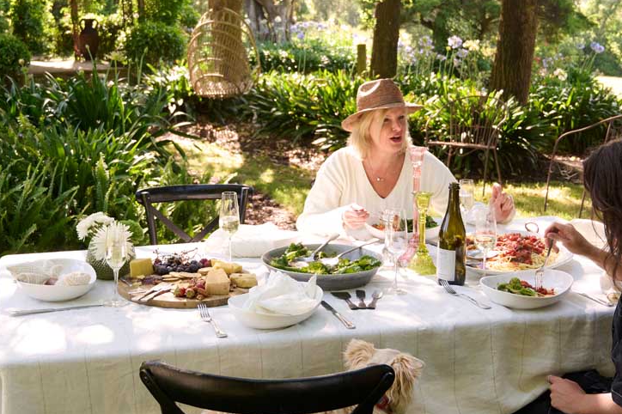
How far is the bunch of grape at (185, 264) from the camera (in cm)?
281.8
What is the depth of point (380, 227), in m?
3.248
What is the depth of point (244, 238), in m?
3.006
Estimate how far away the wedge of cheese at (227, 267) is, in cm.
272.9
